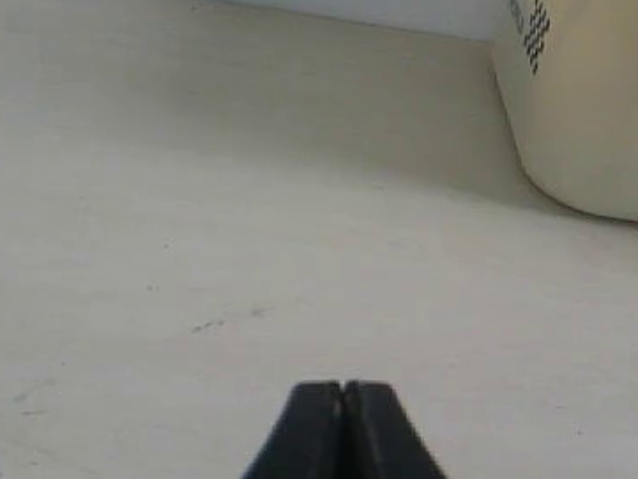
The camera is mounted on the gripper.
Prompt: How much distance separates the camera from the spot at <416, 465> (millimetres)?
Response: 93

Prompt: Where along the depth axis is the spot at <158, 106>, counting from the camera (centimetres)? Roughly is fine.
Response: 52

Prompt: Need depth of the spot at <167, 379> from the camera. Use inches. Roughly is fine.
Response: 14

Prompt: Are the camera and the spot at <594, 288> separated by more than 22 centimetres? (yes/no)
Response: Yes

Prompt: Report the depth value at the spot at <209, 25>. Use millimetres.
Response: 620

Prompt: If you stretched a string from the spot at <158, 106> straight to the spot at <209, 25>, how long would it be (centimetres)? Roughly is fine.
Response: 13

